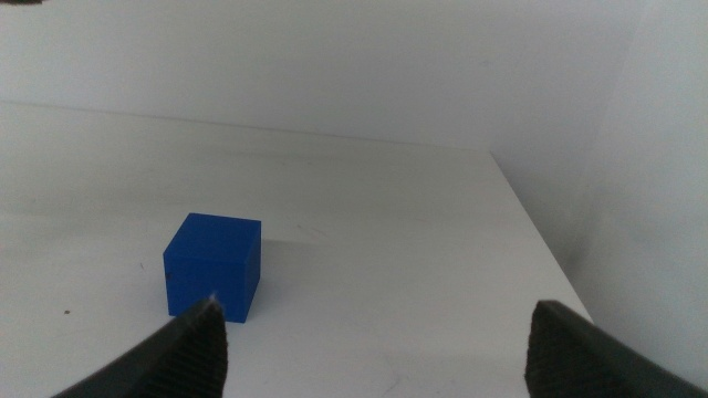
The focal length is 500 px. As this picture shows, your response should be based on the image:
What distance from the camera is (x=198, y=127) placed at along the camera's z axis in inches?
24.61

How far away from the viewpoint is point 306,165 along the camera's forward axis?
0.57 m

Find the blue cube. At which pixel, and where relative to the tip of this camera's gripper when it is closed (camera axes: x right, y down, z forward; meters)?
(212, 265), offset (-0.095, 0.011, 0.196)

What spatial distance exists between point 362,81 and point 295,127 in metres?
0.10

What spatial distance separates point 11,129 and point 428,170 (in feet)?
1.54

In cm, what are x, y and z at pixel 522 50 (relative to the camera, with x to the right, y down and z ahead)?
(20.6, -18.1, 61.5)

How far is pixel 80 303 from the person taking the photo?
33.7cm

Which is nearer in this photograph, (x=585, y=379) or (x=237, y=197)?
(x=585, y=379)

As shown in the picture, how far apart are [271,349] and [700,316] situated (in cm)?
39.1

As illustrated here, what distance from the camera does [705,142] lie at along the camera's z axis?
478 mm

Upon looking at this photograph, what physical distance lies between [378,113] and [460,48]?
12.7cm

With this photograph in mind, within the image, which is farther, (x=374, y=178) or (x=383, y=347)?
(x=374, y=178)

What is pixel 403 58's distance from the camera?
2.012ft

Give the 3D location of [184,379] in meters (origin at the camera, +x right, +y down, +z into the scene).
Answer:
(-0.031, 0.033, 0.092)

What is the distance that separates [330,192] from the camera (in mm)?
520

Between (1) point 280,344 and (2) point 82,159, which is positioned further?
(2) point 82,159

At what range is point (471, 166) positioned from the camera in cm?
63.5

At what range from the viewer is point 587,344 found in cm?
9.3
